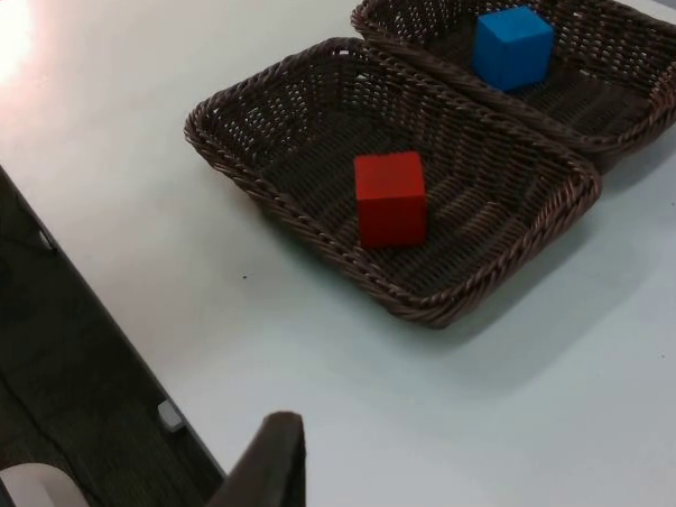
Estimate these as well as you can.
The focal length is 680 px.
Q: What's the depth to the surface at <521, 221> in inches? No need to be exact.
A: 21 in
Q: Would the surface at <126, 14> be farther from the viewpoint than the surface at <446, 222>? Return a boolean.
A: true
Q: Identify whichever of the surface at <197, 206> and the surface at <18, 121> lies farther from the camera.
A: the surface at <18, 121>
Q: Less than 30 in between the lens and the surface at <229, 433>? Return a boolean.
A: true
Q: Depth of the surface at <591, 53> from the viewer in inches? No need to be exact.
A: 26 in
